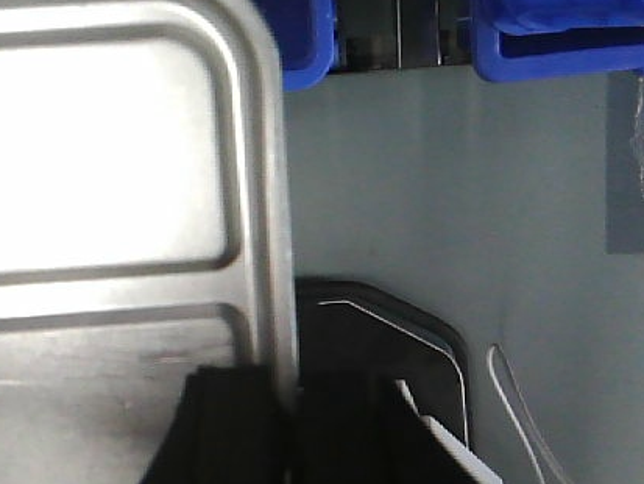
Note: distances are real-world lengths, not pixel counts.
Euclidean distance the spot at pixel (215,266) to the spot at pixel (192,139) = 0.8 inches.
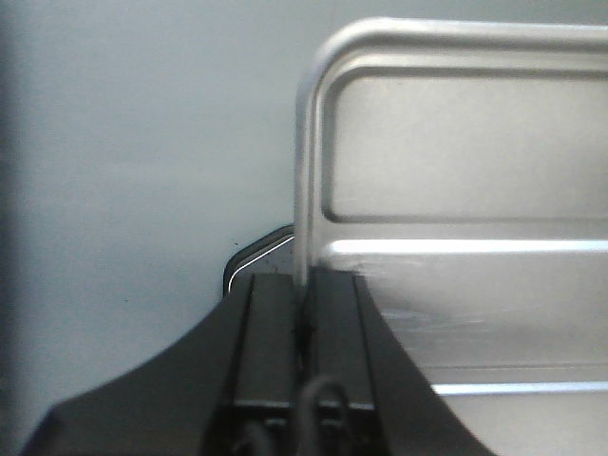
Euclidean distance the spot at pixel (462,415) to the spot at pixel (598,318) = 2.0 inches.
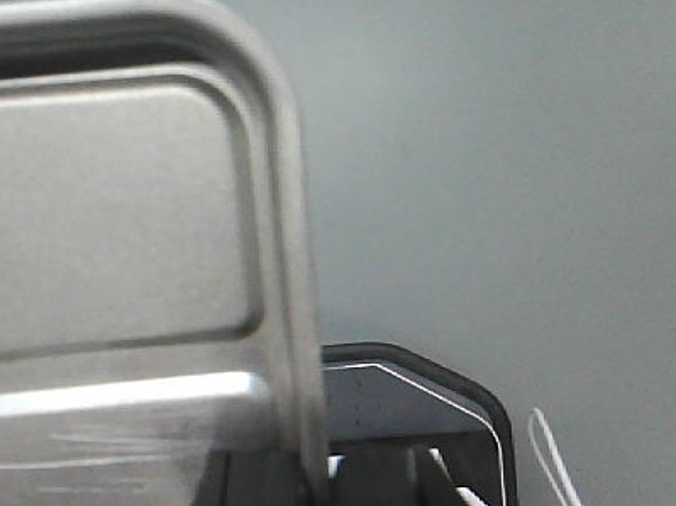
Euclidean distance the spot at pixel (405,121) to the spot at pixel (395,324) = 9.6 inches.
